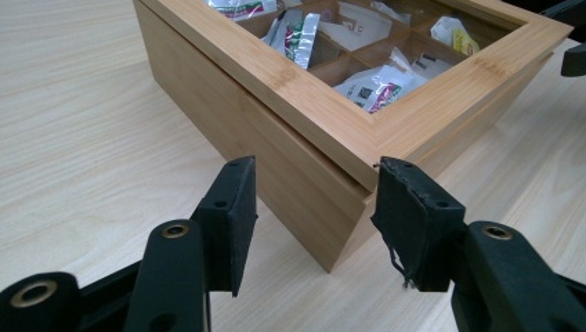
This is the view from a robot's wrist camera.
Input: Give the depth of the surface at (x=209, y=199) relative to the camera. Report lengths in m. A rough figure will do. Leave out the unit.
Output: 0.08
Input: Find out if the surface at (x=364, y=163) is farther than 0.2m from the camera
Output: nope
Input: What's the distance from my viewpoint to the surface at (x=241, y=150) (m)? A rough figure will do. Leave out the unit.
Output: 0.19
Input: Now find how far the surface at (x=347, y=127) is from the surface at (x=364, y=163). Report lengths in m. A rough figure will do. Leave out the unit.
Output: 0.02
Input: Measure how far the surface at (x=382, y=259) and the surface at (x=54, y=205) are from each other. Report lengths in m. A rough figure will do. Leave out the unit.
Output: 0.20
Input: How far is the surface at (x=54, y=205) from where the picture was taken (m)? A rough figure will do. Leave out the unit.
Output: 0.18
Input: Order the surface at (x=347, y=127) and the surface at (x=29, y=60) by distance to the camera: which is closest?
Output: surface at (x=347, y=127)
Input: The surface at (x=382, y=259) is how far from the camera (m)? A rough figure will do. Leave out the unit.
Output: 0.18
